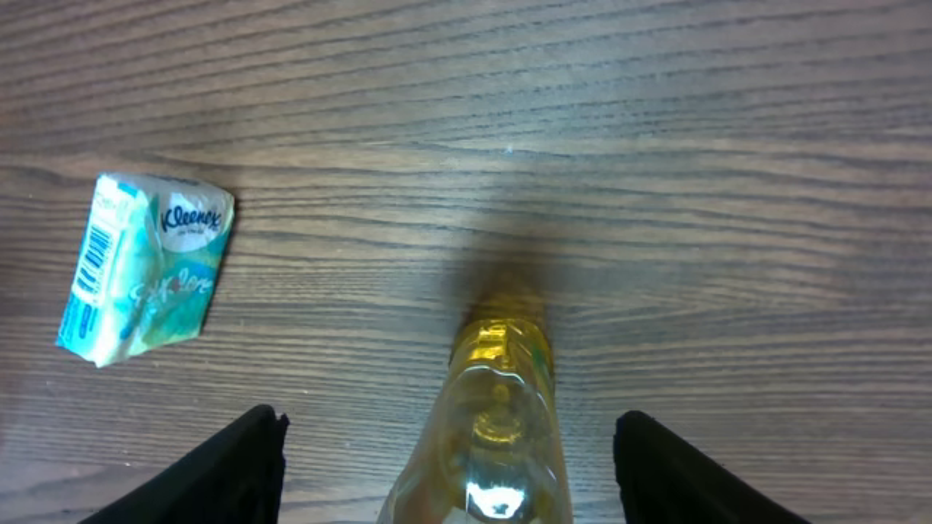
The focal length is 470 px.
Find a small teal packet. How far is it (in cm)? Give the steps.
Pixel: (160, 220)
Endpoints: (125, 359), (170, 178)
Apparent span = √((170 - 125)² + (359 - 178)²) = 187 px
Physical span ≈ 7.8 cm
Depth = focal length × physical span / apparent span = 470 × 7.8 / 187 = 19.6 cm
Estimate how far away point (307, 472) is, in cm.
23.5
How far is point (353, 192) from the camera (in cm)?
21.4
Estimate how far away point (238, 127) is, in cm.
21.7
